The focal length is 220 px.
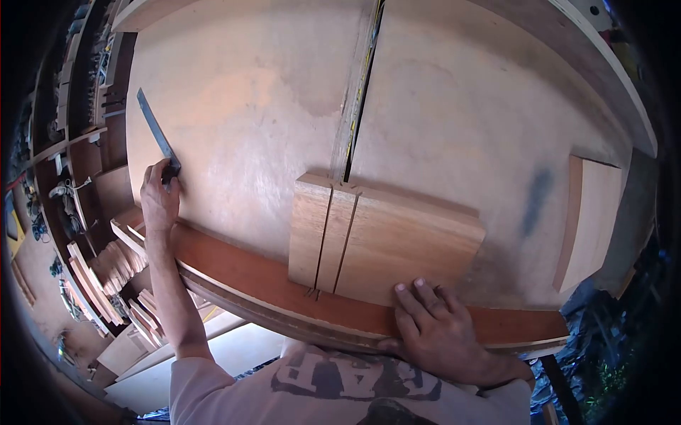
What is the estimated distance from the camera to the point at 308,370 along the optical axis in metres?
0.205

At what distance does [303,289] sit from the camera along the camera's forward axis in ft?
1.064

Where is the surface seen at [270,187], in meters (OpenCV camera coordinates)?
(-0.104, -0.030, 0.312)

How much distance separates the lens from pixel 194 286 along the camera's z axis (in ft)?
0.974

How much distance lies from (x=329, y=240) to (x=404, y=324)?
5.82 inches

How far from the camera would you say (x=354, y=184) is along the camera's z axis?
10.99 inches

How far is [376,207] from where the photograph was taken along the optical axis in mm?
254

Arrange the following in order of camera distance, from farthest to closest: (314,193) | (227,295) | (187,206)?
(187,206) → (227,295) → (314,193)

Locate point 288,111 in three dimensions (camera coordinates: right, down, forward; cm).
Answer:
(-6.8, -12.8, 26.1)

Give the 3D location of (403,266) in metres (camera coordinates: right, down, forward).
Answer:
(0.085, 0.079, 0.282)

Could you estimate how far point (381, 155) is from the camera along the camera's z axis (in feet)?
0.859

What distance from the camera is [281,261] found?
368 millimetres

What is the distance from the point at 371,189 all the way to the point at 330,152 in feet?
0.232

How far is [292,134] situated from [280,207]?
11.1cm

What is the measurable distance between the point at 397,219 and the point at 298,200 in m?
0.123

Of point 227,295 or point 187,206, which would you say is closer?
point 227,295

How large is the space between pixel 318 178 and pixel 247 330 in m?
1.824

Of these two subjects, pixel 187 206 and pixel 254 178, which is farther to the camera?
pixel 187 206

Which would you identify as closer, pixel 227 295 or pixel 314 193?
pixel 314 193

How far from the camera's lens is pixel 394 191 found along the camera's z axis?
0.902 ft

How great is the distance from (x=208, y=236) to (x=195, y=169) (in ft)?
0.469

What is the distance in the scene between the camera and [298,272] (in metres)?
0.319

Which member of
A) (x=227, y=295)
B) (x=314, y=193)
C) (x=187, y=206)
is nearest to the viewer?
(x=314, y=193)
